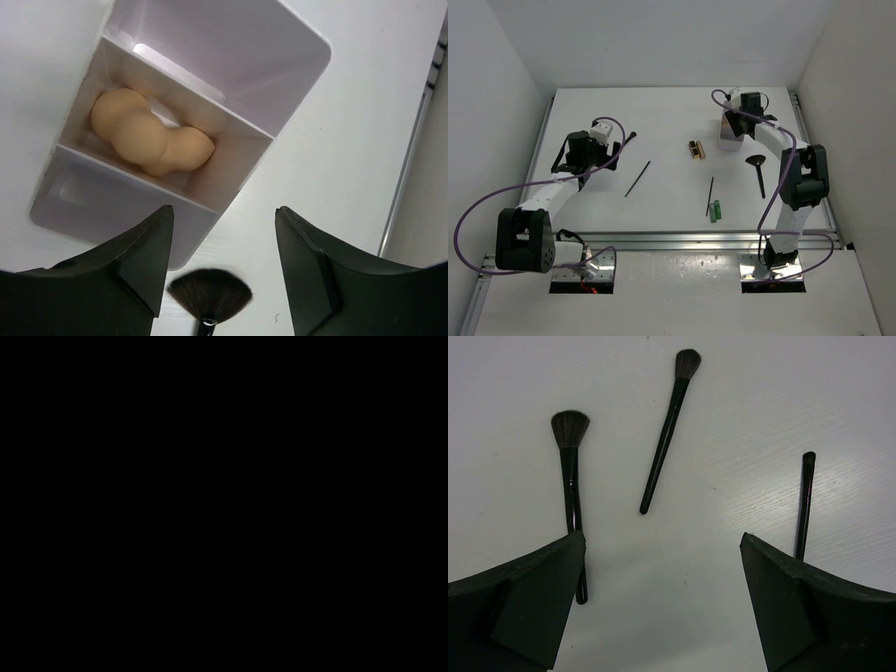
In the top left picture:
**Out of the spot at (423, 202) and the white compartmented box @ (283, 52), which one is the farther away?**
spot at (423, 202)

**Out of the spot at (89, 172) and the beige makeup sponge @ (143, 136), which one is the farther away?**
spot at (89, 172)

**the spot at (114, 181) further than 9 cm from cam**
yes

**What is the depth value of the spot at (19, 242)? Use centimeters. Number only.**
20.0

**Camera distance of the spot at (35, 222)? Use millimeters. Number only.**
146

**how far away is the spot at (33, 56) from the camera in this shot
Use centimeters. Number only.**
19.3

